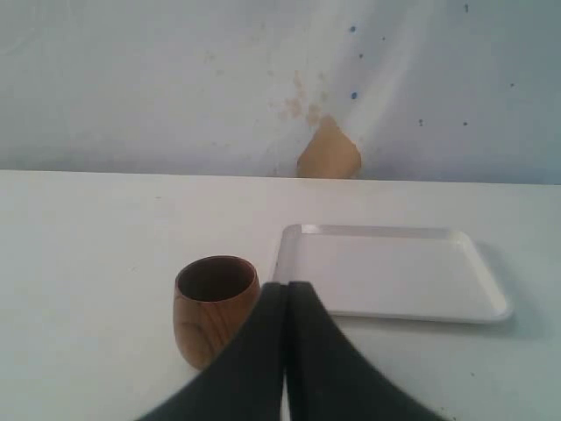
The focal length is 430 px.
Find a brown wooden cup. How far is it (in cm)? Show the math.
Position in the image: (216, 308)
Endpoints: (177, 344), (240, 258)
Apparent size = sqrt((240 - 177)^2 + (344 - 258)^2) = 107 px
Actual size: about 8.6 cm
Depth = focal length * actual size / apparent size = 430 * 8.6 / 107 = 34.6 cm
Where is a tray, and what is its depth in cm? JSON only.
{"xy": [394, 272], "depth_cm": 48.4}
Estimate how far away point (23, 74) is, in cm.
74.8
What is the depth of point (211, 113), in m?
0.745
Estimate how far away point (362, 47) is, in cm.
68.0
